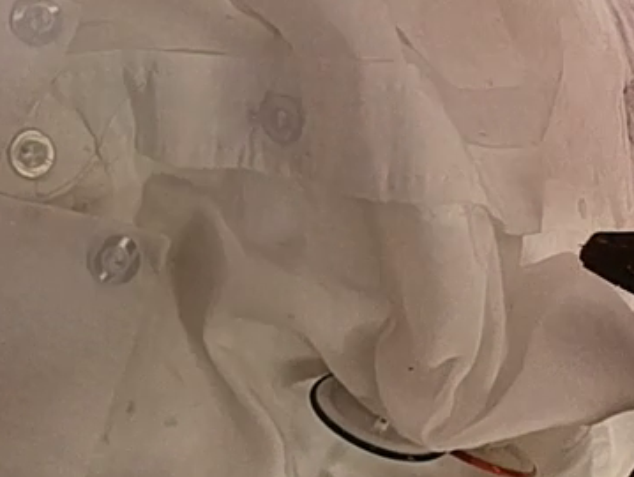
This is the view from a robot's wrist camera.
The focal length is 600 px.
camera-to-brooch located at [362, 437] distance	0.16 metres.
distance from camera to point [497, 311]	0.15 metres.
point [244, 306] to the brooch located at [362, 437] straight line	0.05 metres.
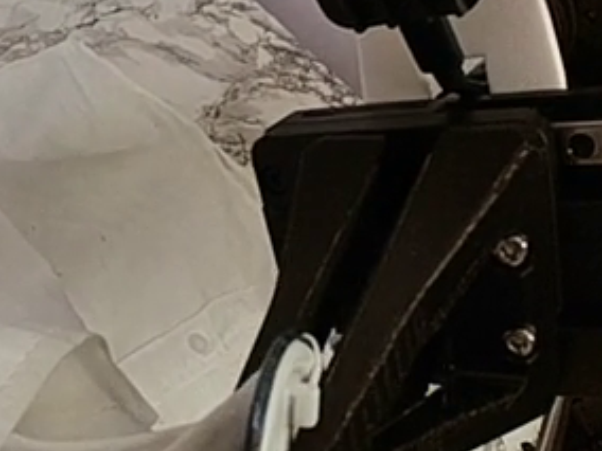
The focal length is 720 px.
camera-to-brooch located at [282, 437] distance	0.10 metres.
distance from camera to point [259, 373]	0.11 metres.
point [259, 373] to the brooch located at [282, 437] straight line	0.01 metres.
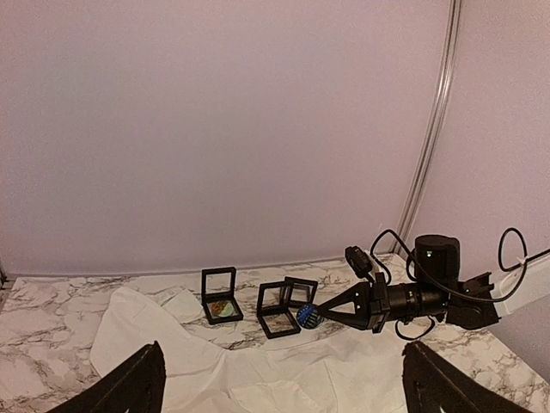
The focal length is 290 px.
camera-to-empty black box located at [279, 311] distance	0.58 metres.
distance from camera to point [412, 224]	0.92 metres.
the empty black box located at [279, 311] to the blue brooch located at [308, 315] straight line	0.17 metres.
